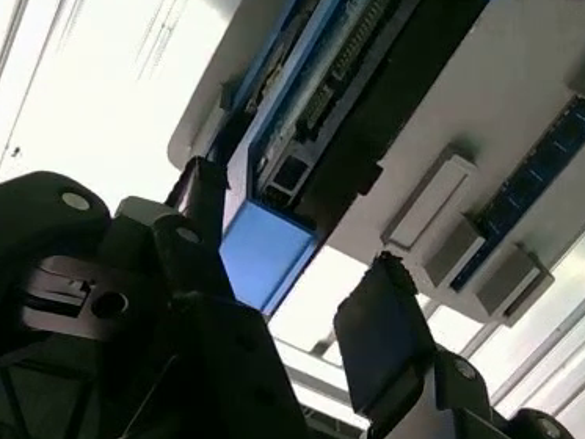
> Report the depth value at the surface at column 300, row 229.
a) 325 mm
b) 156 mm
b
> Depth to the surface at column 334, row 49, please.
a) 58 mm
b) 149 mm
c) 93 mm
b
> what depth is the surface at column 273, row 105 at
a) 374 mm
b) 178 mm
b
